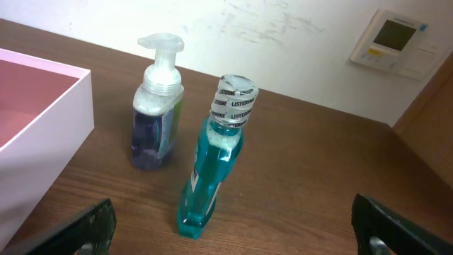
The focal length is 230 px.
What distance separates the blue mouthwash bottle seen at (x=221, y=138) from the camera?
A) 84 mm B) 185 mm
B) 185 mm

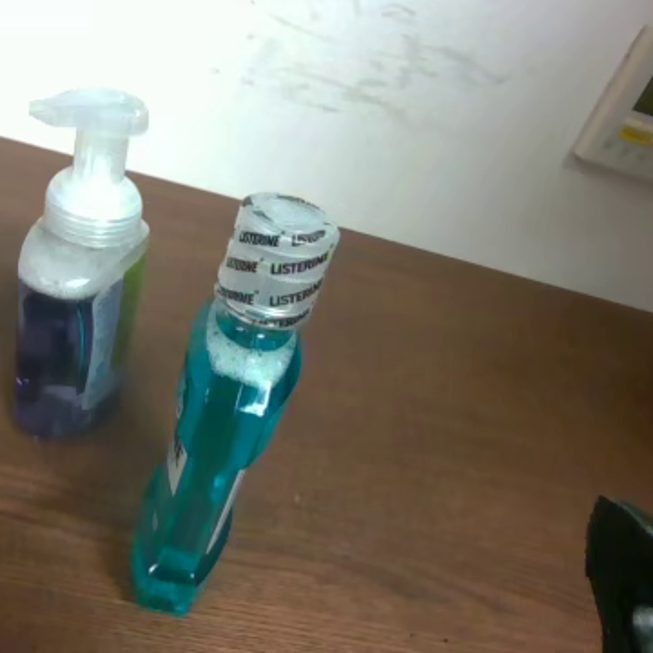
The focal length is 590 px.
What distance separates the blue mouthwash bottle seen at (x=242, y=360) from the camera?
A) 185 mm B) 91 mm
A) 185 mm

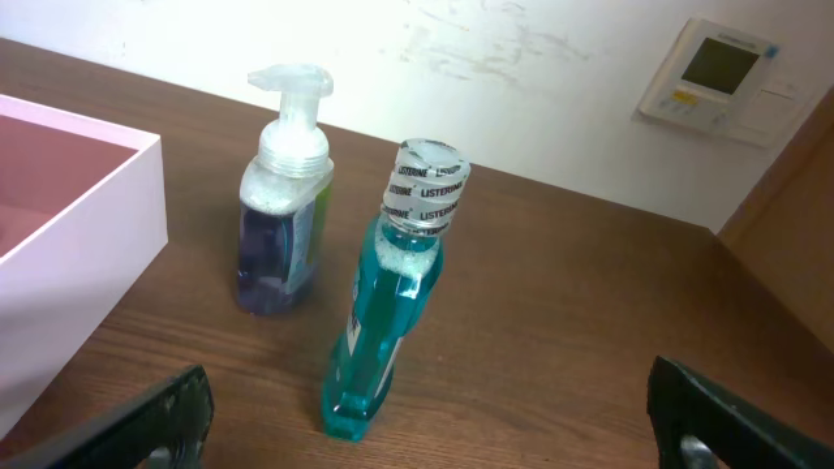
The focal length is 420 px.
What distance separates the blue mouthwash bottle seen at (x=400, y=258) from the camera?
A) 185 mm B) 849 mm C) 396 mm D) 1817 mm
A) 185 mm

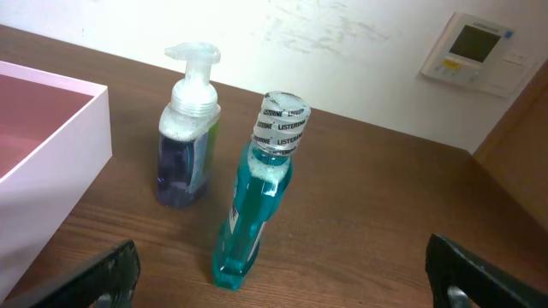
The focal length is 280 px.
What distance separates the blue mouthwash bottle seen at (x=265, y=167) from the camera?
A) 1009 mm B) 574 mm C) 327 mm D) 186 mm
D) 186 mm

